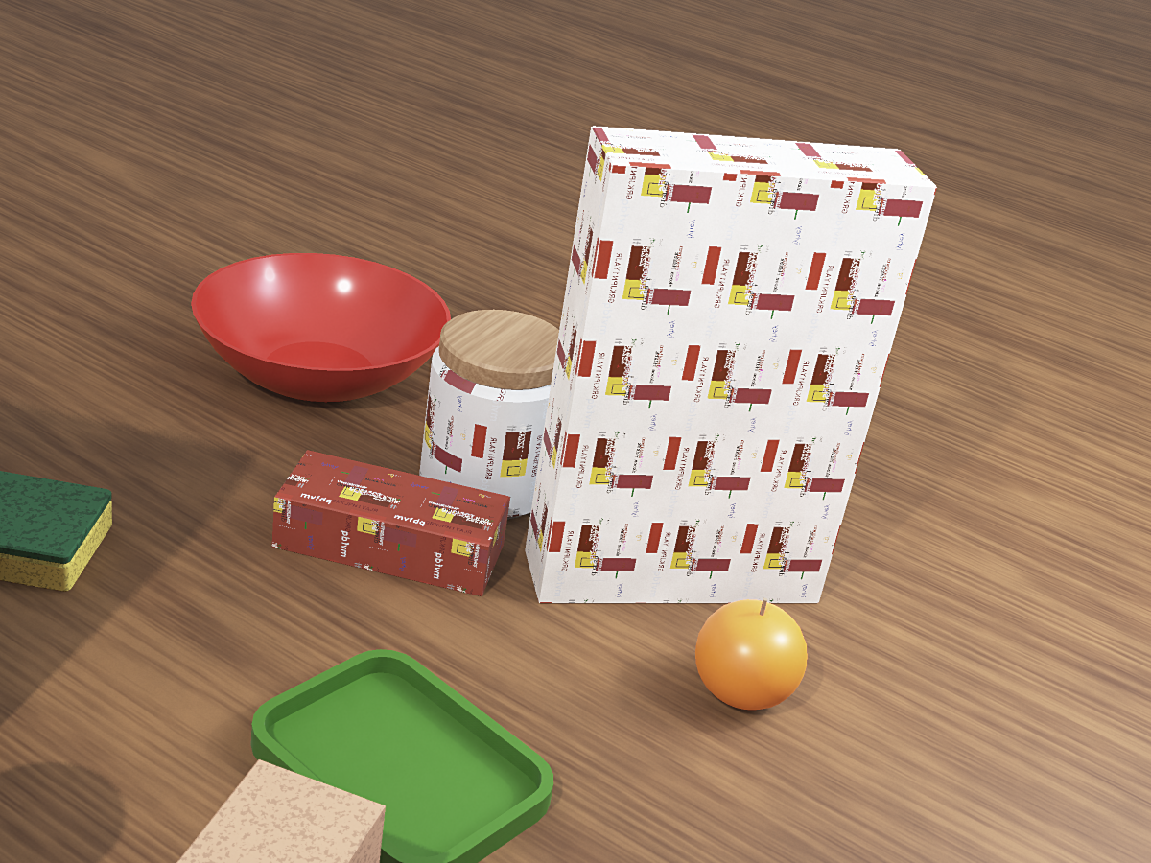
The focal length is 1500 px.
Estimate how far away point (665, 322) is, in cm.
80.4
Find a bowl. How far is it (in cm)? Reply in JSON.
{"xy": [319, 323], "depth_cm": 113.0}
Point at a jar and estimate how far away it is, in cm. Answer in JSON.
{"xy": [489, 404], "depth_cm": 90.8}
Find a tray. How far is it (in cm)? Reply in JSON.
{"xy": [408, 757], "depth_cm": 76.0}
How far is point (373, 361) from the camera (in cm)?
110.4
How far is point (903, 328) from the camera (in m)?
1.300
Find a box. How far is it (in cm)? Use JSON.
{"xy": [717, 364], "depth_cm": 82.4}
